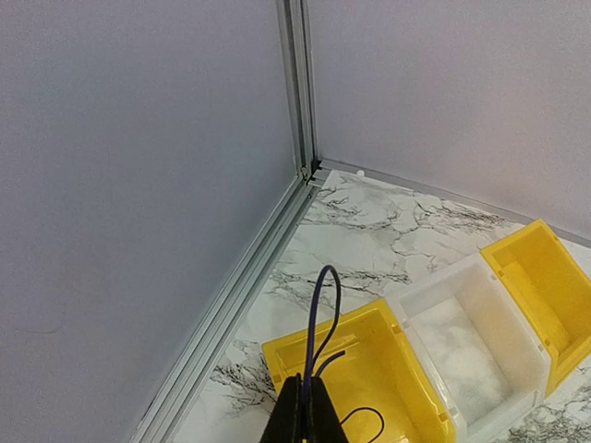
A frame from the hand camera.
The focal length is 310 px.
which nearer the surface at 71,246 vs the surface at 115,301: surface at 71,246
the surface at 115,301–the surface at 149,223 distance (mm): 83
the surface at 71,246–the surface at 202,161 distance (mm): 169
